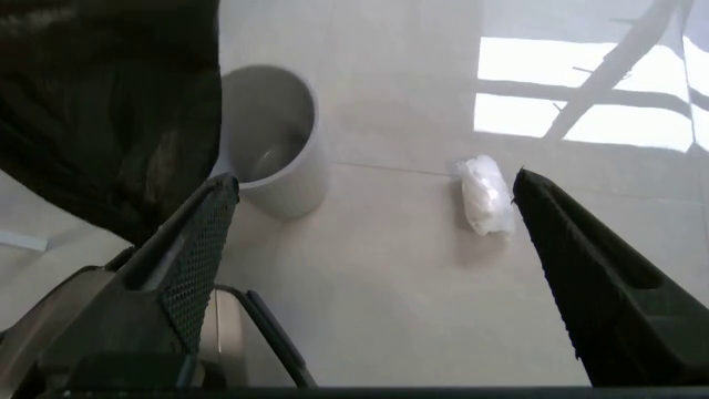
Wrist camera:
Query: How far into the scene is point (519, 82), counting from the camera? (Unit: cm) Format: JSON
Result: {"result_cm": 73.6}
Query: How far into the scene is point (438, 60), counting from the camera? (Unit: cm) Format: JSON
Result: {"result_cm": 75.6}
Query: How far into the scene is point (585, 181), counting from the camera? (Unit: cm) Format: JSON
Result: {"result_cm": 67.6}
